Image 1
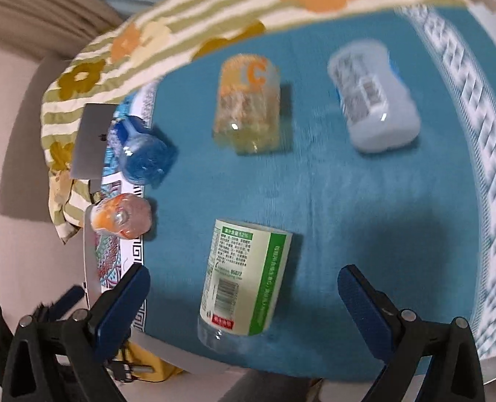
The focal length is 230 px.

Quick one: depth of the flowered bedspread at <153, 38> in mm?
671 mm
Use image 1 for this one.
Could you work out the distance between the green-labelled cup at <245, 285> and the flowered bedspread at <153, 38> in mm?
965 mm
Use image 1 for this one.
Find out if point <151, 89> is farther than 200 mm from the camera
yep
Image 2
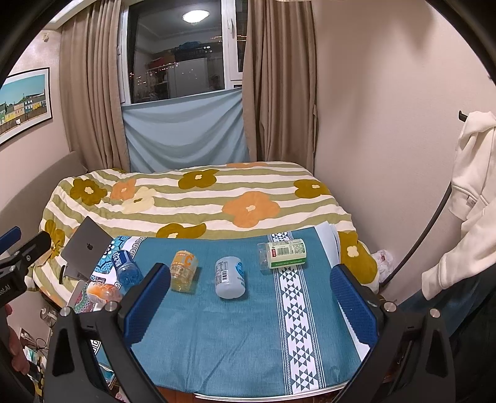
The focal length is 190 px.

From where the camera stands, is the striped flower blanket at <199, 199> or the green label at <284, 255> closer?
the green label
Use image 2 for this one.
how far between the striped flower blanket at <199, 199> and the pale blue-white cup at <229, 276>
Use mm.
745 mm
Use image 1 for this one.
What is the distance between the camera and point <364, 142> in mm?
146 mm
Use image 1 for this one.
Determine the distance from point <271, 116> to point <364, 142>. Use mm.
77 mm
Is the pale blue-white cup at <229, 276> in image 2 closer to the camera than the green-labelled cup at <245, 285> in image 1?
nope
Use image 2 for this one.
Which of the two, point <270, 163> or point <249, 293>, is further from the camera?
point <270, 163>
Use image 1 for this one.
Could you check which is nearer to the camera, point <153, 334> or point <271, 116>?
point <271, 116>
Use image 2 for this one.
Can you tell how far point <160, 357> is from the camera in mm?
257 mm
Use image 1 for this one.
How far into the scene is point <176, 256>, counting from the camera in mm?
252 mm
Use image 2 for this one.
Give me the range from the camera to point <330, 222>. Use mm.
760 mm
